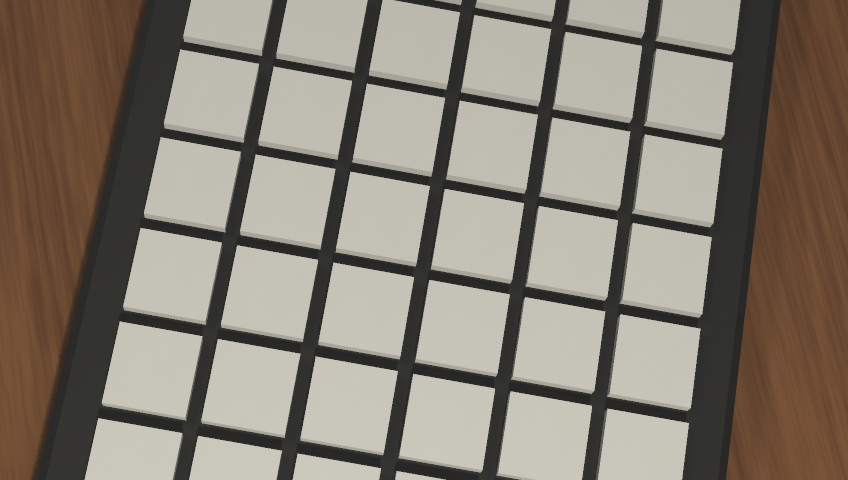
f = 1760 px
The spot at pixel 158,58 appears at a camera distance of 14.0 inches.
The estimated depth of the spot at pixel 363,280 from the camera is 13.5 inches.
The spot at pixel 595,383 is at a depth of 13.5 inches.
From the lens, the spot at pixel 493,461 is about 13.3 inches away.
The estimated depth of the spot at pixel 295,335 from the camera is 13.3 inches.
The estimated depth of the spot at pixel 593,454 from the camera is 13.3 inches.
